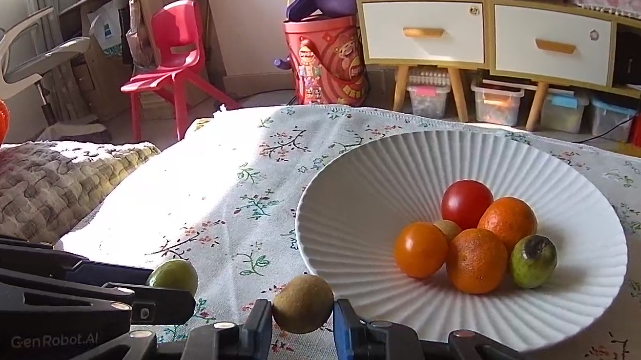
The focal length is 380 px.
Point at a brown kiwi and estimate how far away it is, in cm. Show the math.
Pixel: (303, 303)
Edge pixels: (282, 328), (326, 282)
Size in pixels = √((326 - 282)² + (328 - 282)²) = 64 px
Real size ≈ 2.4 cm
Distance from the camera = focal length × real size / size in pixels = 380 × 2.4 / 64 = 14.2 cm
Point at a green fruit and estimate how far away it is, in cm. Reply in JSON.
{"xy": [533, 261], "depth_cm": 16.9}
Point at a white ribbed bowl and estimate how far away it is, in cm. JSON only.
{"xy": [407, 164], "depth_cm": 28.5}
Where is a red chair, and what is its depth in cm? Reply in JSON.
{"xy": [171, 46], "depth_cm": 138.5}
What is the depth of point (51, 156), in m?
0.381
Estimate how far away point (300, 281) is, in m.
0.140
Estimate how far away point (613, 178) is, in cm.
27.7
